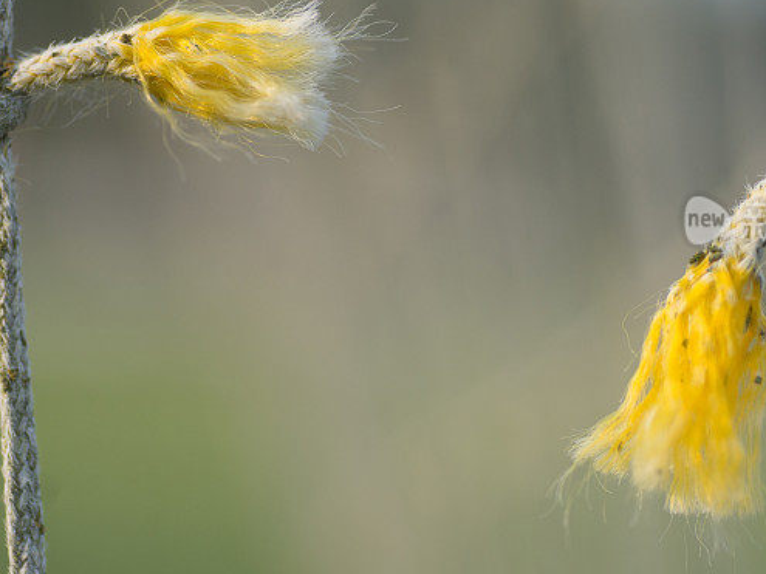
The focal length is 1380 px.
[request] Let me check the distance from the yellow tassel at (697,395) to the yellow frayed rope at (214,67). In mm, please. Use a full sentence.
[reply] The vector from the yellow tassel at (697,395) to the yellow frayed rope at (214,67) has a length of 66 mm.
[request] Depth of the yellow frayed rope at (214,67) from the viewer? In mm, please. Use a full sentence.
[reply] From the viewpoint of this photo, the yellow frayed rope at (214,67) is 160 mm away.
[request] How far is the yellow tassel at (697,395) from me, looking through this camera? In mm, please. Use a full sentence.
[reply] The depth of the yellow tassel at (697,395) is 150 mm.
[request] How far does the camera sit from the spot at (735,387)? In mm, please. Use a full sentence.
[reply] The spot at (735,387) has a depth from the camera of 151 mm.
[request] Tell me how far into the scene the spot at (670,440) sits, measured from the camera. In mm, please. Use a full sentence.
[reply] The scene depth at the spot at (670,440) is 149 mm.
